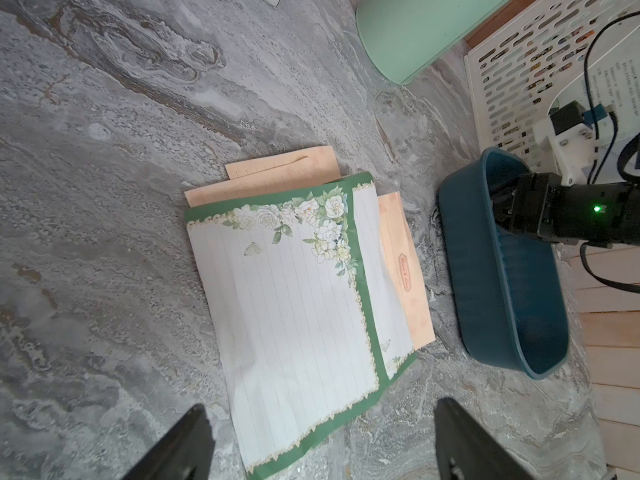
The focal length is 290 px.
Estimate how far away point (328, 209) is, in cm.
21.7
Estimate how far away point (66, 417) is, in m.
0.140
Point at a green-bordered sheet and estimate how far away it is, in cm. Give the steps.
Pixel: (315, 341)
Opposite edges: (278, 193), (333, 429)
Span in the image = √((333 − 278)² + (429 − 193)²) = 242 px
Actual span ≈ 16.6 cm
Distance = focal length × actual span ÷ span in the image = 290 × 16.6 ÷ 242 = 19.9 cm
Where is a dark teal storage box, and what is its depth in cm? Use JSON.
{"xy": [511, 314], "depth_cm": 28.1}
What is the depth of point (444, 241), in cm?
35.3
